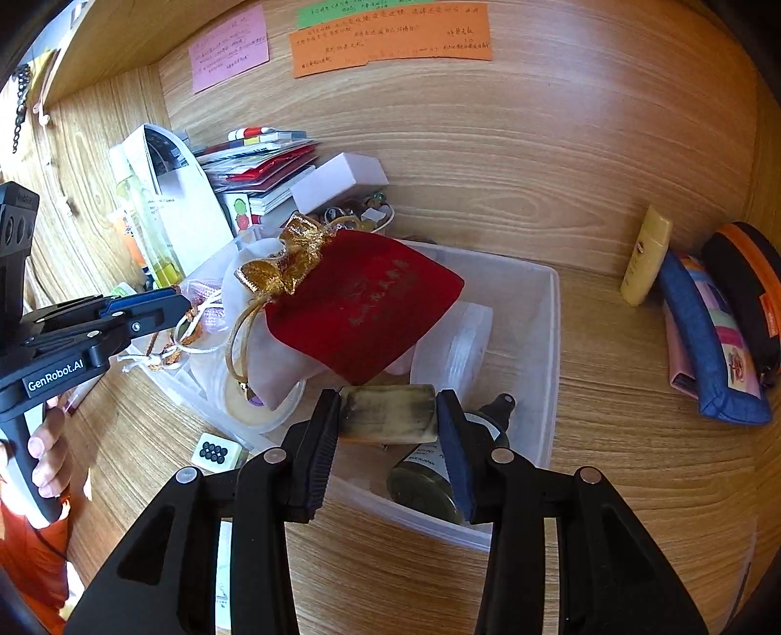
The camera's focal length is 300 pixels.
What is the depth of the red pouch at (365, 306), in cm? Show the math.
Real span ≈ 5.5 cm
Edges: (319, 262), (409, 347)
Span in the image = √((409 - 319)² + (347 - 262)²) = 124 px
Distance = focal length × real span / span in the image = 300 × 5.5 / 124 = 13.3 cm
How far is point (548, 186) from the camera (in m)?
0.24
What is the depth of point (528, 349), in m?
0.20
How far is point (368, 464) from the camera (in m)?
0.17
